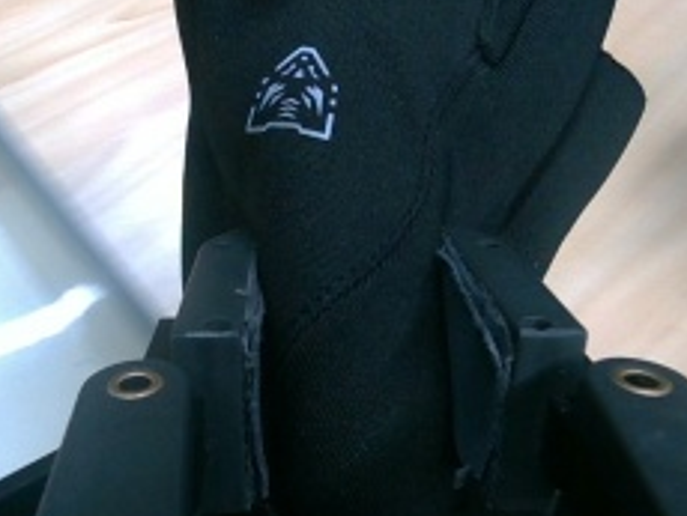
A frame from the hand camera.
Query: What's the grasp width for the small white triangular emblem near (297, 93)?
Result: Probably around 1.2 centimeters.
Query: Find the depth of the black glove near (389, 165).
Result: I'd say 9.2 centimeters.
